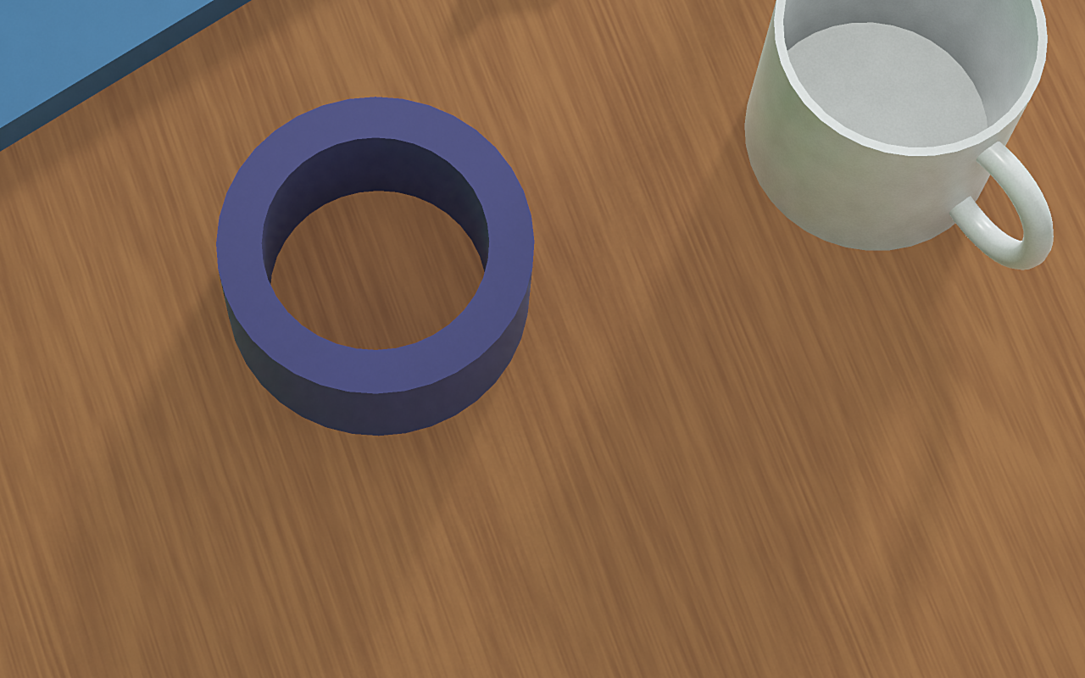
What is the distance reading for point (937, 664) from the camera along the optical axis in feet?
2.910

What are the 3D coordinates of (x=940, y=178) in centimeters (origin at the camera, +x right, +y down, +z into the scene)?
(13.3, -5.4, 87.5)

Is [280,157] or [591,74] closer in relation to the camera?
[280,157]

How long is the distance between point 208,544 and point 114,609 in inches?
1.50

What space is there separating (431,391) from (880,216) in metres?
0.168

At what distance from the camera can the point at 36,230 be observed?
925 millimetres

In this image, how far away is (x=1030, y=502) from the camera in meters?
0.907

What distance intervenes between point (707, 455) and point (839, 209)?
96 millimetres

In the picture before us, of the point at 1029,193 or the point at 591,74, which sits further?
the point at 591,74

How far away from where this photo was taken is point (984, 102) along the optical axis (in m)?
0.948

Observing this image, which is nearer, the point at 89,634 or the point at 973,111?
the point at 89,634

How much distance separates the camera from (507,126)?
3.099 feet

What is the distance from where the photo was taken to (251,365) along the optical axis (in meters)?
0.903

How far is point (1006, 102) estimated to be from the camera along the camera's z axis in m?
0.916

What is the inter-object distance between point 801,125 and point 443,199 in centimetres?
13.3

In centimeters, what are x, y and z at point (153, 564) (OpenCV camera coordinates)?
(-13.2, 7.6, 88.7)

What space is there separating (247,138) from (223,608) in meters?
0.172

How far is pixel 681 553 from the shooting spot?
35.27 inches

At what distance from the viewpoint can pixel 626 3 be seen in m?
0.962

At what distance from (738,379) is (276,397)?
6.33 inches

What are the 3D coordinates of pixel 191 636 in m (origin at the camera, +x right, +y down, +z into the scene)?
(-0.118, 0.100, 0.880)
